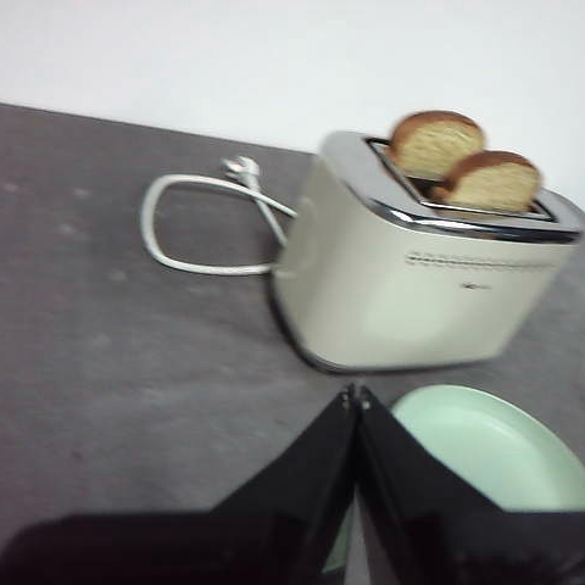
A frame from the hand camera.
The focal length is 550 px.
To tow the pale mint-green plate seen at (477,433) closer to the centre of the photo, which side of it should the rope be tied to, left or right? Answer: left
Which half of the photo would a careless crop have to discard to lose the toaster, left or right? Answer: right
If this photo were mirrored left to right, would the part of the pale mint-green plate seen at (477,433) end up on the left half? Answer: yes
